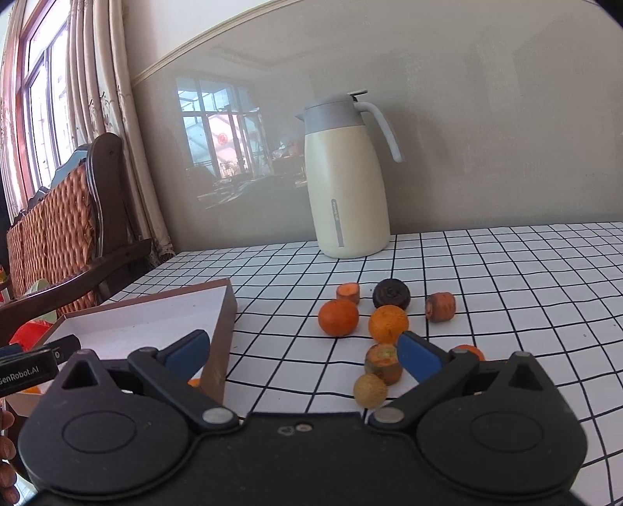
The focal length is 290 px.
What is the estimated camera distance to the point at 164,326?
14.70 inches

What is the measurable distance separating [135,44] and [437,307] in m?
1.036

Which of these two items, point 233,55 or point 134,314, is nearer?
point 134,314

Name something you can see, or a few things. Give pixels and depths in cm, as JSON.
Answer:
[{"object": "grey wall", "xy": [467, 136], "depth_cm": 44.8}]

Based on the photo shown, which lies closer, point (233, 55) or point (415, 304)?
point (415, 304)

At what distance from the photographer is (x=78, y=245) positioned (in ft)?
2.095

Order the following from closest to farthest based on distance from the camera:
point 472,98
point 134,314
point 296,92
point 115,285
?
1. point 134,314
2. point 472,98
3. point 296,92
4. point 115,285

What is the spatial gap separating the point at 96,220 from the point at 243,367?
644 mm

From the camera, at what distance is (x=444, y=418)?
5.2 centimetres

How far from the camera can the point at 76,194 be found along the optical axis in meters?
0.627

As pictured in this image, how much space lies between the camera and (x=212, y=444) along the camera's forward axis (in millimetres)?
47

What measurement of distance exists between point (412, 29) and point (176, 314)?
65.5 cm

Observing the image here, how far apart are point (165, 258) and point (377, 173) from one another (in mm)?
629

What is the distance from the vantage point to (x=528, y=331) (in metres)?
0.218

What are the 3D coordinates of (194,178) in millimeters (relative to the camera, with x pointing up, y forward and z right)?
(221, 689, -284)

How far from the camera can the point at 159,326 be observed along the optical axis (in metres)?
0.374

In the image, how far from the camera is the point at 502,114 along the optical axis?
40.3cm

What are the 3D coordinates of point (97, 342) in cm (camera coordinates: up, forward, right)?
(-12.1, 35.5, -32.1)
